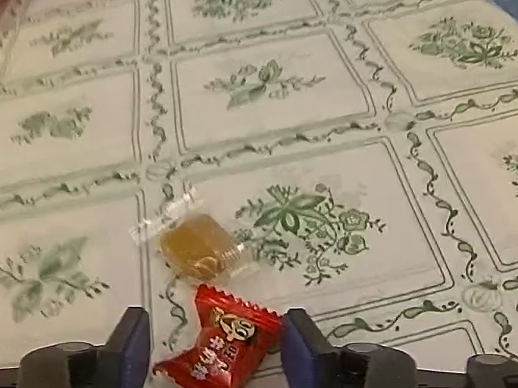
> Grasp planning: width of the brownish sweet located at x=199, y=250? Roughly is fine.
2 centimetres
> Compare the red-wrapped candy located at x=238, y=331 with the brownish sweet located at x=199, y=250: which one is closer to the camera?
the red-wrapped candy
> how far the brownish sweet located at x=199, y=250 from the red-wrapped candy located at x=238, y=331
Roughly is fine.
4 centimetres
